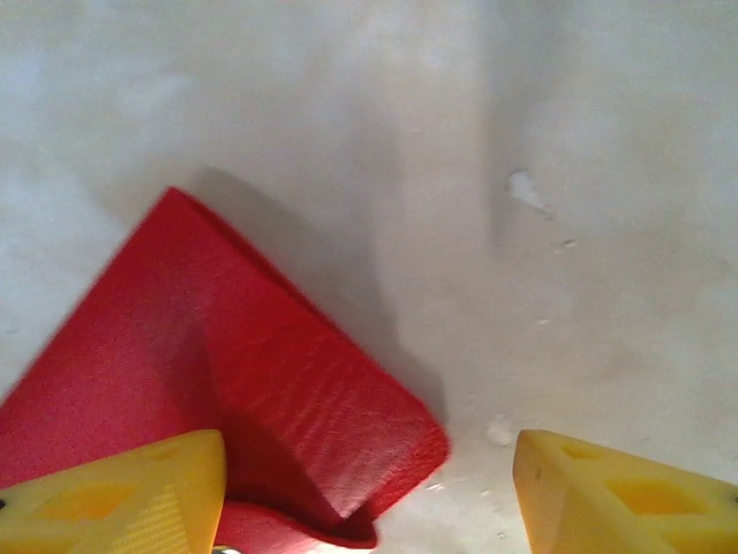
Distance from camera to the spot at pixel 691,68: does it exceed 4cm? Yes
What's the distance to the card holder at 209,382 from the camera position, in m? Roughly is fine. Approx. 0.10m
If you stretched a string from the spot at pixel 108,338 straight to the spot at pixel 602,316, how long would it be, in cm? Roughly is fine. Approx. 11cm
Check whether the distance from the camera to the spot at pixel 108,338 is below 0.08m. No
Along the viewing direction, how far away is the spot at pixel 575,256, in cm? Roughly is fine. Approx. 10cm
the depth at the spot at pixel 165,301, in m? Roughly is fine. Approx. 0.10m
